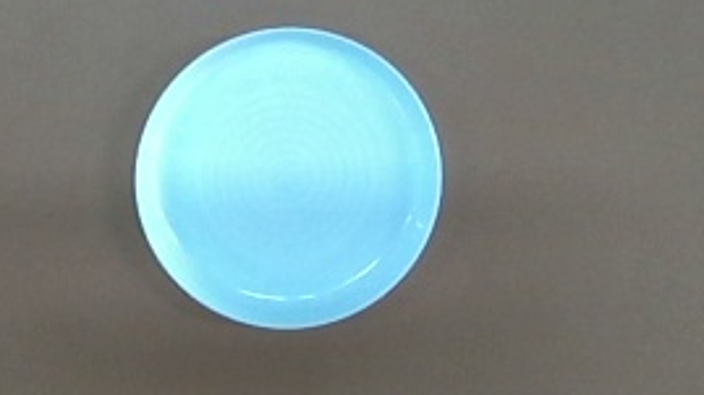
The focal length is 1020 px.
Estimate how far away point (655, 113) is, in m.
0.623
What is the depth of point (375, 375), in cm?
65.2
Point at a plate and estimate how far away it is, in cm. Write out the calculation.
Pixel: (289, 166)
Edges: (137, 177), (440, 177)
Apparent span = 440 − 137 = 303 px
True span ≈ 18.5 cm
Distance from the camera = focal length × true span ÷ apparent span = 1020 × 18.5 ÷ 303 = 62.3 cm
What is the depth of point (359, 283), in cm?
63.0
